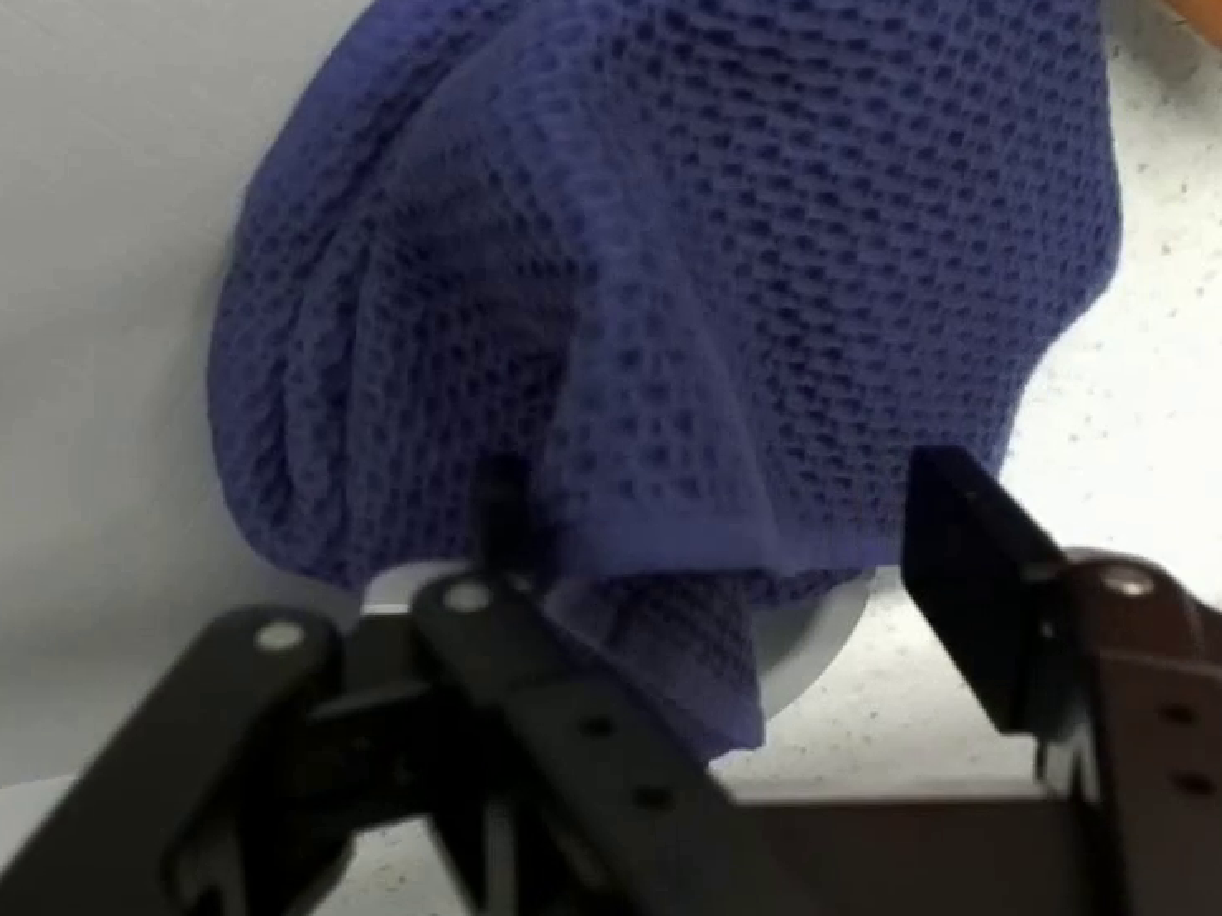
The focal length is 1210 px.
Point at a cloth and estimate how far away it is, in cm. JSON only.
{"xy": [678, 233], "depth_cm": 17.6}
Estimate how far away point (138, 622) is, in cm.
27.5
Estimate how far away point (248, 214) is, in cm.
21.6
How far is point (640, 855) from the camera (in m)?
0.079
